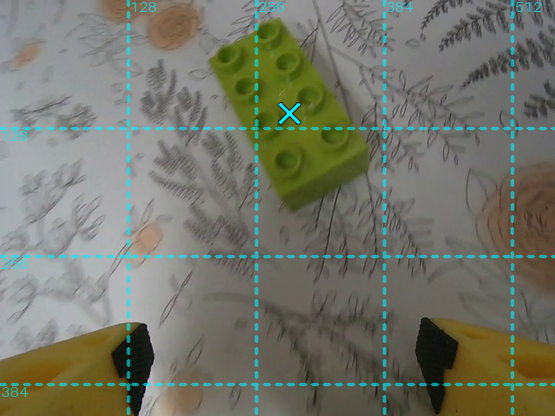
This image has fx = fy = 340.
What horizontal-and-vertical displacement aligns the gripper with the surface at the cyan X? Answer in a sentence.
Lining the jaws up with the surface at the cyan X requires a translation of 0.2 centimetres right and 5.3 centimetres up.
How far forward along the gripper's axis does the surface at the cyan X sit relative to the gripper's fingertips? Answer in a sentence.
Projected onto the approach axis, the distance from the fingertips to the surface at the cyan X comes to 4.4 centimetres.
